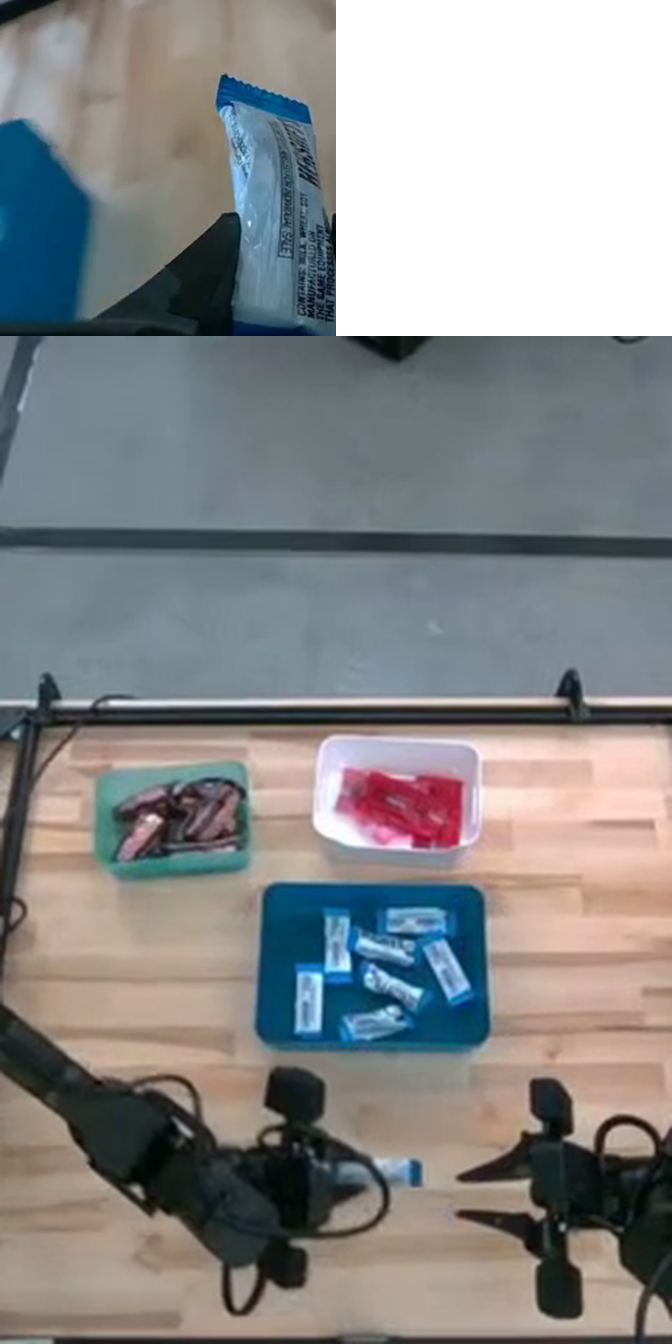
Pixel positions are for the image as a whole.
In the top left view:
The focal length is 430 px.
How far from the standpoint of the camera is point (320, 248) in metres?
0.089

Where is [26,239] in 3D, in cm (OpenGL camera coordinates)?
(-6.7, -3.5, -22.5)

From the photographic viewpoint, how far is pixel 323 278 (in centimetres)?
8.4

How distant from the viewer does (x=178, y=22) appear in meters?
0.371

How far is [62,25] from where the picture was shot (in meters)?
0.467

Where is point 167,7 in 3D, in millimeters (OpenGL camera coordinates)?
(1, 148, -394)

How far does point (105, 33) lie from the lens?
1.369 feet

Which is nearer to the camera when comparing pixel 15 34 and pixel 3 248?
pixel 3 248

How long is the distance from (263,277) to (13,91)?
0.394 m

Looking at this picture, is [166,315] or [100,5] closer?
[166,315]

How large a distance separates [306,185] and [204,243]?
3.1 cm

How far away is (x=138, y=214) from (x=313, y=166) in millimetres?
174

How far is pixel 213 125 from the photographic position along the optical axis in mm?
281

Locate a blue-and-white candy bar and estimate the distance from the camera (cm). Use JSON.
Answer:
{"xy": [273, 181], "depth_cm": 9.8}

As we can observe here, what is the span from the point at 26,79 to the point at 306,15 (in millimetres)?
270

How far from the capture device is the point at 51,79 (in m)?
0.412

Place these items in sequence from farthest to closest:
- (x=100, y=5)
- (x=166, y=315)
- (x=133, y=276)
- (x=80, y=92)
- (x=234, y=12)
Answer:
(x=100, y=5) → (x=80, y=92) → (x=234, y=12) → (x=133, y=276) → (x=166, y=315)

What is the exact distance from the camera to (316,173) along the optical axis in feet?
0.339
